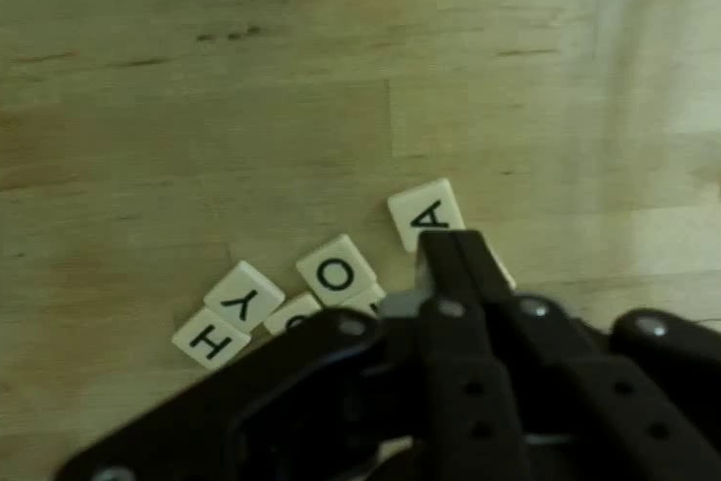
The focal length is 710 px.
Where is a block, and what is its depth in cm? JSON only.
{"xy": [423, 207], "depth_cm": 20.6}
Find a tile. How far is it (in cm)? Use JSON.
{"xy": [246, 297], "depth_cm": 21.8}
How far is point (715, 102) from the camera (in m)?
0.196
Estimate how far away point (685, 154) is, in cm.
20.3
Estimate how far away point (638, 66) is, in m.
0.192
